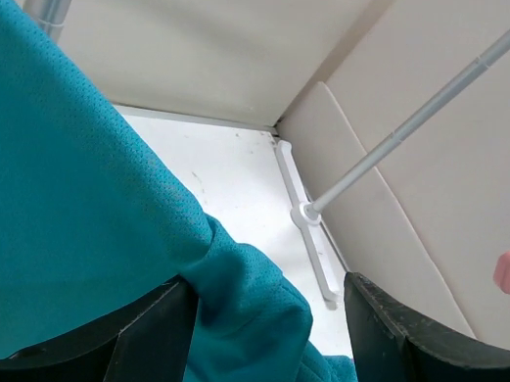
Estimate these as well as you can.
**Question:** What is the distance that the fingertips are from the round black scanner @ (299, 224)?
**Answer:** I don't see the round black scanner anywhere in the frame.

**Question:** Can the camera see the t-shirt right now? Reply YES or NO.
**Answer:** YES

